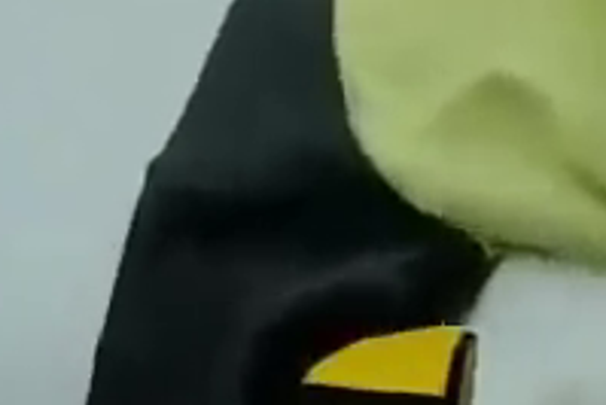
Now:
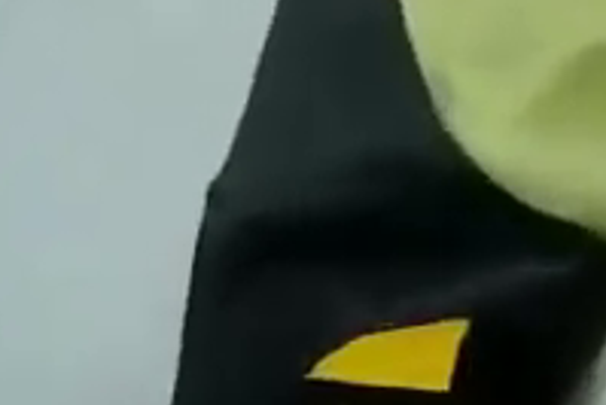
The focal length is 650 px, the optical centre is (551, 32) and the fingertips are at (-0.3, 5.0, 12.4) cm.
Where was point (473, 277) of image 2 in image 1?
[365, 263]
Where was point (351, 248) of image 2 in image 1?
[266, 224]
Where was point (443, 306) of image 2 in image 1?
[335, 286]
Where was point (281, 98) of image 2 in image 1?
[226, 90]
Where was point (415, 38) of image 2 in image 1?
[341, 53]
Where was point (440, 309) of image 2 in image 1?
[332, 289]
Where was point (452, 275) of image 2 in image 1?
[344, 254]
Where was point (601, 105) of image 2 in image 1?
[488, 126]
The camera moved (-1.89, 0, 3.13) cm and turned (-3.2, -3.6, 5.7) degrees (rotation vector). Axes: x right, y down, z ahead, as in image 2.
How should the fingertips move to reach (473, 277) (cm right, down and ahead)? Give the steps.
Same point in image 1: (365, 263)
Lens distortion: too large to triangulate
Estimated depth ≈ 14.5 cm
Right of the camera ≈ -1.9 cm
Down from the camera ≈ 5.8 cm
Offset = (right, down, depth) - fingertips = (-1.9, 5.8, 14.5) - (-0.3, 5.0, 12.4) = (-1.6, 0.8, 2.1) cm
Between the fingers? no
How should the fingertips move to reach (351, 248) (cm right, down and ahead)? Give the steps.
Same point in image 1: (266, 224)
Lens distortion: too large to triangulate
Estimated depth ≈ 16.3 cm
Right of the camera ≈ -5.4 cm
Down from the camera ≈ 5.8 cm
Offset = (right, down, depth) - fingertips = (-5.4, 5.8, 16.3) - (-0.3, 5.0, 12.4) = (-5.1, 0.8, 3.9) cm
Between the fingers? no
